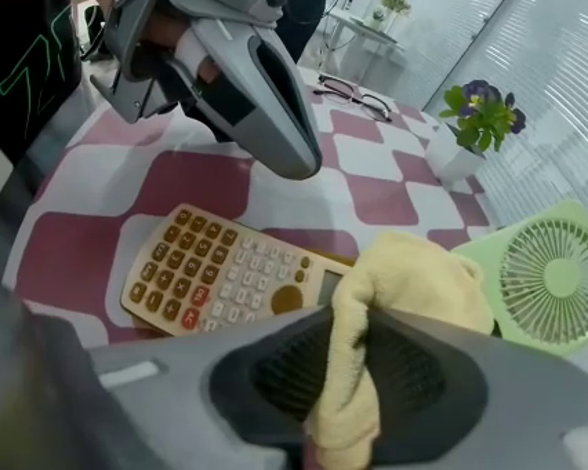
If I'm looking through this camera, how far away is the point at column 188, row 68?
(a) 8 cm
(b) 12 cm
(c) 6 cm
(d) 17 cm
a
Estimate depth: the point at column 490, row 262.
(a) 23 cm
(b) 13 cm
b
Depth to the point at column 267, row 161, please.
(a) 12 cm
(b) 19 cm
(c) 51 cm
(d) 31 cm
a
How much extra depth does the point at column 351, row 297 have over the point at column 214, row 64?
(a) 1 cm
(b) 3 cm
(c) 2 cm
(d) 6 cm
b
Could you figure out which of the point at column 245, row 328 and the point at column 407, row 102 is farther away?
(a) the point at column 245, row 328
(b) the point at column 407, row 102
b
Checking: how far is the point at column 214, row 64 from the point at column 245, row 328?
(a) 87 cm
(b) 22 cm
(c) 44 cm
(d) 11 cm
d
